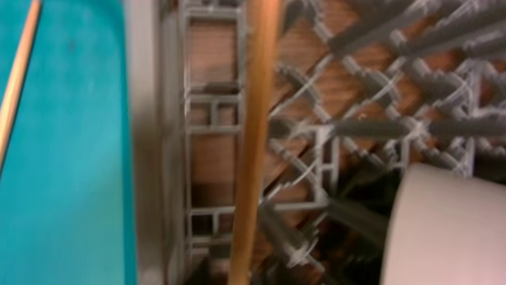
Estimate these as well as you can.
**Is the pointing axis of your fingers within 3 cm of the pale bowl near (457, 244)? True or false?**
False

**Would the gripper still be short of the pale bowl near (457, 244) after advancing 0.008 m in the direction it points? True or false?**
True

